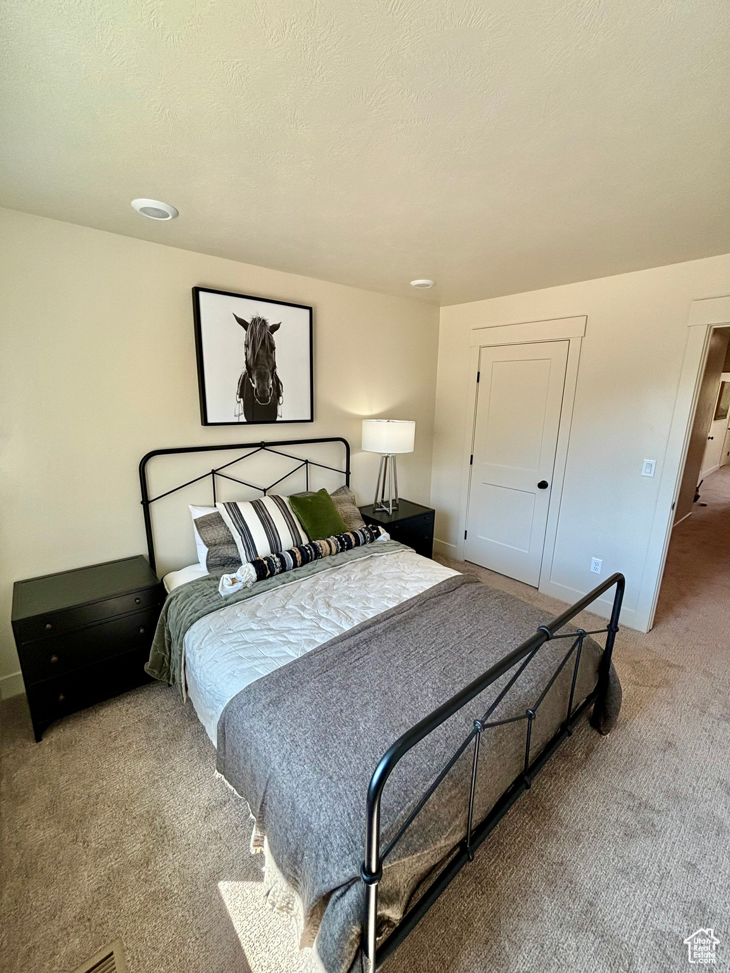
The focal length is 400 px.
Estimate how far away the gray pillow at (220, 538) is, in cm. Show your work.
Endpoints: (209, 513), (225, 572)
Real span ~ 37.2 cm
Span in the image = sqrt((225 - 209)**2 + (572 - 513)**2) = 61 px
Depth = focal length * real span / span in the image = 400 * 37.2 / 61 = 243.9 cm
